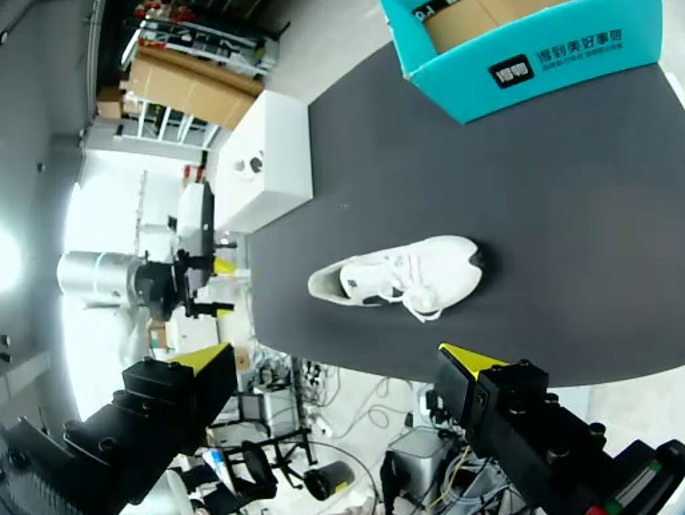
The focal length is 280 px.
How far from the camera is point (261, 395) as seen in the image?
1.852 meters

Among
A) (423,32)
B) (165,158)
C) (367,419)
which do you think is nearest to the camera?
(423,32)

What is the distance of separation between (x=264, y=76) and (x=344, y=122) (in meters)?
3.380

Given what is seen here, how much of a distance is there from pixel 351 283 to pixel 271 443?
75.31 inches

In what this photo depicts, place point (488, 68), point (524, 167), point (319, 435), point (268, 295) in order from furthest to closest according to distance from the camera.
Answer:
1. point (319, 435)
2. point (268, 295)
3. point (524, 167)
4. point (488, 68)

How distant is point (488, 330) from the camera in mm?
363

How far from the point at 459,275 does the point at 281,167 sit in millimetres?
479

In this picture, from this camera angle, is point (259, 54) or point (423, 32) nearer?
point (423, 32)

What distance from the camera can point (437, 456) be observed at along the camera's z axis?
34.43 inches

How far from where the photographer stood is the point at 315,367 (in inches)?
73.76

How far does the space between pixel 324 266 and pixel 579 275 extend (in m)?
0.516

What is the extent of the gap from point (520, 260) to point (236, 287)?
10.390 ft

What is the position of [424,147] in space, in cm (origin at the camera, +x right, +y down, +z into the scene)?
(14.4, -19.2, 45.4)

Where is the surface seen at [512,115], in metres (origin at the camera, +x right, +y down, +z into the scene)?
(0.257, -0.210, 0.329)

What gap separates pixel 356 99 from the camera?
0.585 metres

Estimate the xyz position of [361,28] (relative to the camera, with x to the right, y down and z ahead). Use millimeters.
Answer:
(167, -1852, 1738)

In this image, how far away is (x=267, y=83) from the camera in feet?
9.755

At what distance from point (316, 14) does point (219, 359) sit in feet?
11.550

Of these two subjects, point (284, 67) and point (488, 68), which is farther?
point (284, 67)

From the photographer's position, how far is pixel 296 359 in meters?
2.040

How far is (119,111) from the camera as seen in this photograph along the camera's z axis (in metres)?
3.309

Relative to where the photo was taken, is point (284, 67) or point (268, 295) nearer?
point (268, 295)

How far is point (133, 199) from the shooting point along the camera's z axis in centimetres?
384.8
